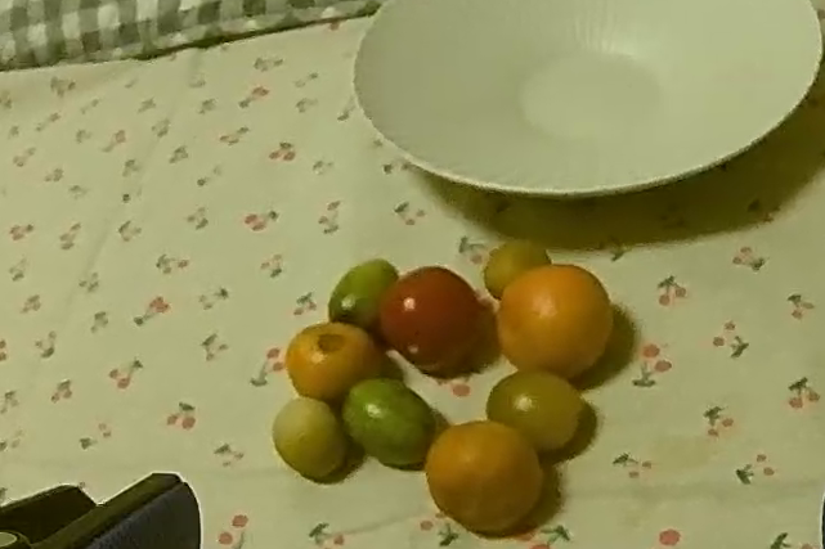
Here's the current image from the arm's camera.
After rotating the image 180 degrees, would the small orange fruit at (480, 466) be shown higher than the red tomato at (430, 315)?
yes
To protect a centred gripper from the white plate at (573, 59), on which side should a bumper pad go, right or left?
right
